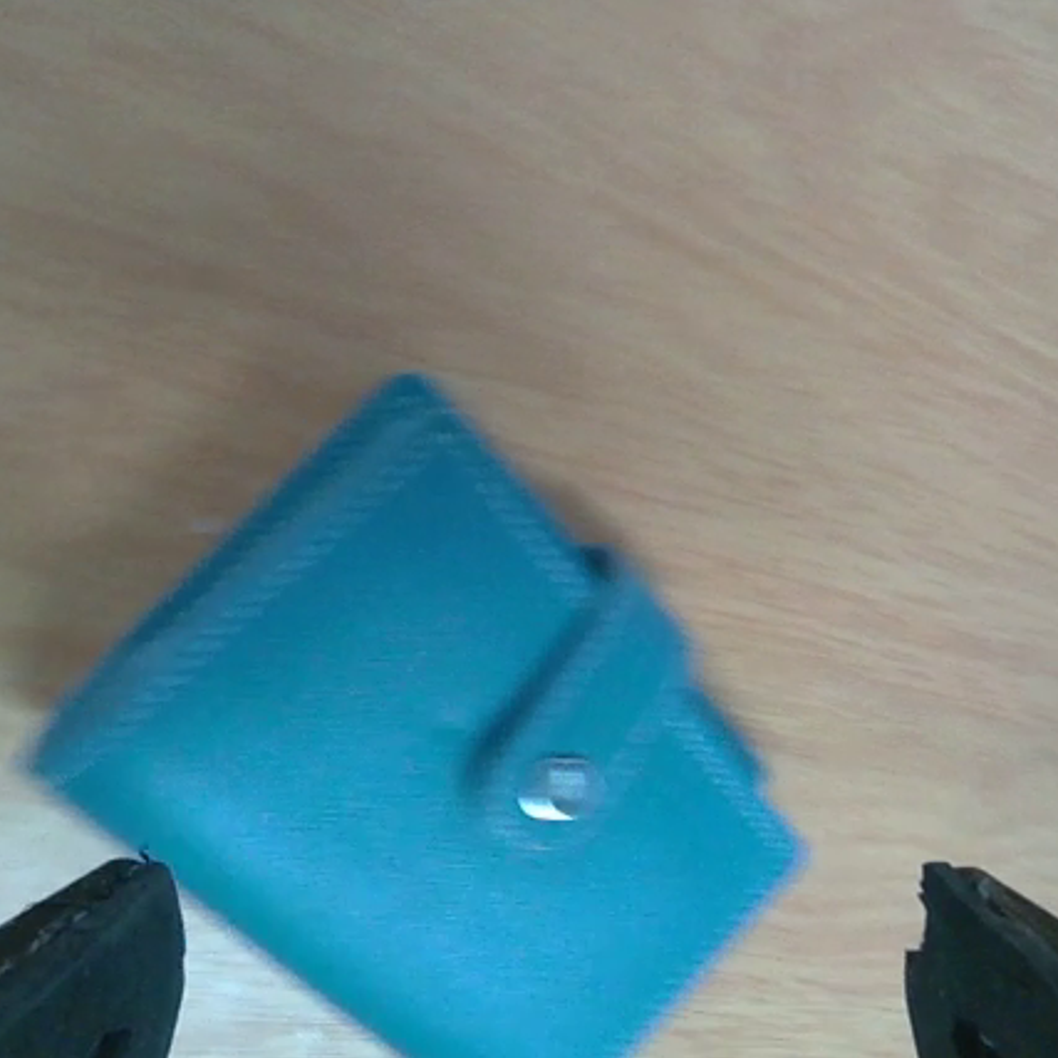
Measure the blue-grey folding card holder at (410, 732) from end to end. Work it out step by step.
Real span ≈ 7.6 cm
Edges: (275, 956), (628, 563)
Apparent span = √((628 − 275)² + (956 − 563)²) = 528 px
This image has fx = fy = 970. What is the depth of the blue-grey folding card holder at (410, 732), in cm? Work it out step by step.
Distance from the camera = focal length × real span / apparent span = 970 × 7.6 / 528 = 14.0 cm
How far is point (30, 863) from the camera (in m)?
0.137
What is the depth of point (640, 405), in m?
0.166
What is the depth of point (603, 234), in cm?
15.8
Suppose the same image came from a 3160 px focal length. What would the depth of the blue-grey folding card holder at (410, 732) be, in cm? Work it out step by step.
Distance from the camera = focal length × real span / apparent span = 3160 × 7.6 / 528 = 45.5 cm
